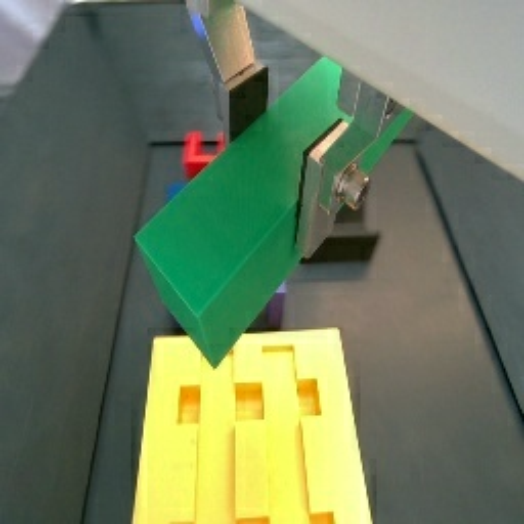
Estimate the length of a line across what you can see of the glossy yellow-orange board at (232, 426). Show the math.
Actual span: about 22.6 cm
Edges: (144, 426), (353, 426)
Apparent span = 353 - 144 = 209 px
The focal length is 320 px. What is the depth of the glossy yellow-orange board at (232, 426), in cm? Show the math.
Distance = focal length * actual span / apparent span = 320 * 22.6 / 209 = 34.6 cm
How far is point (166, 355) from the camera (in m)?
0.382
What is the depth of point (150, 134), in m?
0.639
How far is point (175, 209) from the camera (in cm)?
13.1
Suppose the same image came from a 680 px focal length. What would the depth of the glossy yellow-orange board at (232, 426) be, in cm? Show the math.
Distance = focal length * actual span / apparent span = 680 * 22.6 / 209 = 73.5 cm
